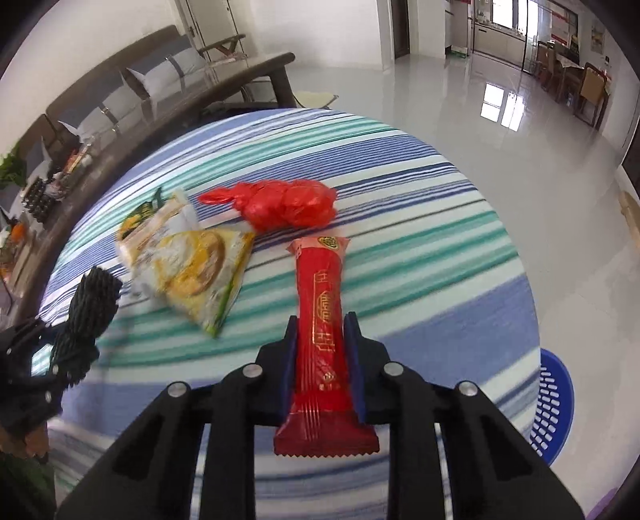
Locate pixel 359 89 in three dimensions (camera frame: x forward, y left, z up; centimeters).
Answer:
(145.3, -28.7, 128.4)

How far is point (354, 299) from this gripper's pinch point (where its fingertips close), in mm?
37

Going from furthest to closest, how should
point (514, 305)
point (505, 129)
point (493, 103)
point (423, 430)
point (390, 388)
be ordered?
point (493, 103) → point (505, 129) → point (514, 305) → point (390, 388) → point (423, 430)

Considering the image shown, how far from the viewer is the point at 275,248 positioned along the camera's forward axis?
188 mm

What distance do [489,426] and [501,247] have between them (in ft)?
0.522

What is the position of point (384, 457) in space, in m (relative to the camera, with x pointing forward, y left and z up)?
(0.102, -0.036, -0.105)

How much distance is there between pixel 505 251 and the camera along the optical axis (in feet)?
0.506

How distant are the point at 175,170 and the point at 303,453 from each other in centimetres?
36.9

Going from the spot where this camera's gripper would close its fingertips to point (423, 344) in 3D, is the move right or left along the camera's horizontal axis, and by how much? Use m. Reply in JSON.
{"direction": "right", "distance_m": 0.061}

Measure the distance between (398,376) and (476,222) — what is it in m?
0.162

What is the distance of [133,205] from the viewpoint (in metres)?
0.274

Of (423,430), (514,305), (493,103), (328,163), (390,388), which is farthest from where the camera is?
(493,103)

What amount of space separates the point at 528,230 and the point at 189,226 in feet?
3.395

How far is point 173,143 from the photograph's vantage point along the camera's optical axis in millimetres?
364

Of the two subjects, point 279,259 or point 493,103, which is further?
point 493,103

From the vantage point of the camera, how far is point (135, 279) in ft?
0.466

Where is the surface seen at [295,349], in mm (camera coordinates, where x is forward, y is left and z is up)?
(94, 10, -33)

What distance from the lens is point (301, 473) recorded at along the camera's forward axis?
10.2 centimetres

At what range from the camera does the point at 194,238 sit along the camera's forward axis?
0.161 meters

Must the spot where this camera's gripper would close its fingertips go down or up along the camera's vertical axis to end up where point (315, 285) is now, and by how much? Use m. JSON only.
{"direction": "up", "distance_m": 0.027}

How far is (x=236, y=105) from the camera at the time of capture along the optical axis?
81.4cm

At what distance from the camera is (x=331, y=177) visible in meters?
0.224

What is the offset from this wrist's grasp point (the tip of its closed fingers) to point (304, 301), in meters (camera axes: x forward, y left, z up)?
(-0.007, 0.009, 0.018)

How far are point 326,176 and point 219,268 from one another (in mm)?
133

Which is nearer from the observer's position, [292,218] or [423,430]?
[423,430]
